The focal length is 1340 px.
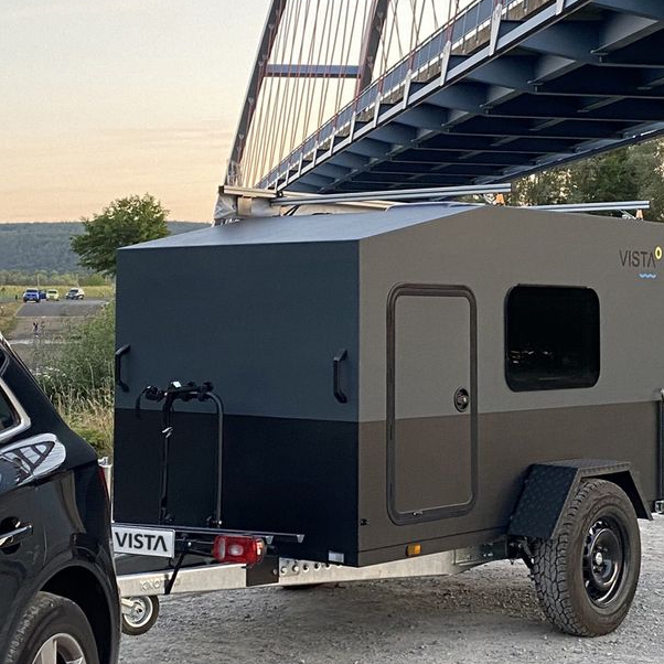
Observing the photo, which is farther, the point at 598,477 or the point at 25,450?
the point at 598,477

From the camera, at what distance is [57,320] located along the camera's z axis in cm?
2007

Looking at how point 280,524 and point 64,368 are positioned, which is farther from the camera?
point 64,368

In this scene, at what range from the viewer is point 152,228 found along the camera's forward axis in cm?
7224

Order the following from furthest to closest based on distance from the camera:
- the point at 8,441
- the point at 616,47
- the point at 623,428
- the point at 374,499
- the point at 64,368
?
the point at 616,47
the point at 64,368
the point at 623,428
the point at 374,499
the point at 8,441

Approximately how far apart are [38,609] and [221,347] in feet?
8.92

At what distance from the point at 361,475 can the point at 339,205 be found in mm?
1649

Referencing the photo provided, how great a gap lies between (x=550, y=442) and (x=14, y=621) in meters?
3.68

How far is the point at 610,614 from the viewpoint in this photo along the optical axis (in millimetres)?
6601

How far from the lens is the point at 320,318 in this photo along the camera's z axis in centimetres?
590

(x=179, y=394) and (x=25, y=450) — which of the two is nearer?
(x=25, y=450)

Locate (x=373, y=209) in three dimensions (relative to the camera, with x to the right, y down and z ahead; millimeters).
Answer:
(212, -629, 6890)

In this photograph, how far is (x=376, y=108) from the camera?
2967 centimetres

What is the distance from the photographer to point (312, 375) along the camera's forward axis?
5936 millimetres

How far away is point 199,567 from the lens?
5.64 metres

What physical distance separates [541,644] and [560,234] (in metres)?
2.03

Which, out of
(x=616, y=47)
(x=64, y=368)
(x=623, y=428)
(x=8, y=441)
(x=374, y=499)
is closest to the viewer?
(x=8, y=441)

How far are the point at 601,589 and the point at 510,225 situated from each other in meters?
1.88

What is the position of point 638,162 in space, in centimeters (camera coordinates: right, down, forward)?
(1009, -558, 4420)

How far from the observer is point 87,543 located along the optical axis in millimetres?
4037

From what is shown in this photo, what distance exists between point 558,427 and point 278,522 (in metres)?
1.60

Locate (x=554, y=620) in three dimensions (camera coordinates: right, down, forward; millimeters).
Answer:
(1070, 1389, 6422)

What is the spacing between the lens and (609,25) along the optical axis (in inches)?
746
